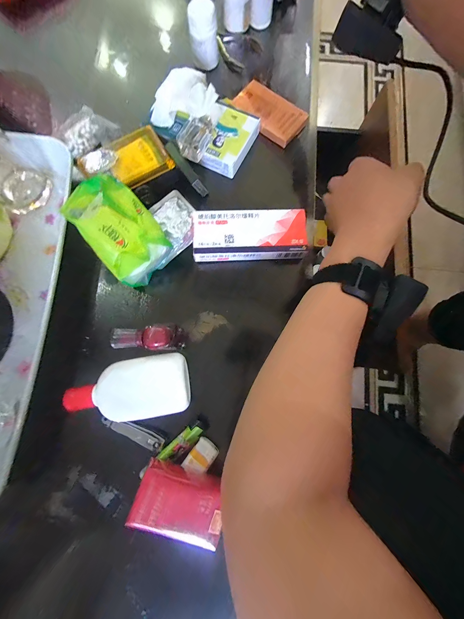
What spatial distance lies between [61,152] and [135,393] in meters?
0.320

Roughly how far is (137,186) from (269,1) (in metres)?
0.351

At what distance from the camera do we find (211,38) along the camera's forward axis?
318mm

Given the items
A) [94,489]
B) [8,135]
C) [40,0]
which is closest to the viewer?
[94,489]

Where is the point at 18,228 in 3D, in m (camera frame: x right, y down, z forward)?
(-0.281, -0.107, 0.299)

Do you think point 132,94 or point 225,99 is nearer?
point 225,99

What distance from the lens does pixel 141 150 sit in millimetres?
283

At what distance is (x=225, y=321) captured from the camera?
278 millimetres

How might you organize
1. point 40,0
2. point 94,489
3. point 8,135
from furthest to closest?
point 40,0 → point 8,135 → point 94,489

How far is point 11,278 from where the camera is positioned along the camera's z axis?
0.937 feet

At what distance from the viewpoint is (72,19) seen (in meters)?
0.430

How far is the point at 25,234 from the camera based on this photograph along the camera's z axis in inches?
11.71

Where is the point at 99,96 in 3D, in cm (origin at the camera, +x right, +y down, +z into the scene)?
(-29.6, -47.8, 50.9)

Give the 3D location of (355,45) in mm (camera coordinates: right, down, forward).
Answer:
(139, -298, 256)

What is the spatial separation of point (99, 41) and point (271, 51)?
346 millimetres

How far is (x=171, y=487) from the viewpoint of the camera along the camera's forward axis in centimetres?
21.9

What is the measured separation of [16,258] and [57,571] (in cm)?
40.7

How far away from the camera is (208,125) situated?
0.278 meters

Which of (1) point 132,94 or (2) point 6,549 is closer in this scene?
(2) point 6,549

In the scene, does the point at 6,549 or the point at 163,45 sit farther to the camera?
the point at 163,45

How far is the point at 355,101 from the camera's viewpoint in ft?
2.301

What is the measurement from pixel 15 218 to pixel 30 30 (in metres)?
0.422

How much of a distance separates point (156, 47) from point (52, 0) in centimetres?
17.8
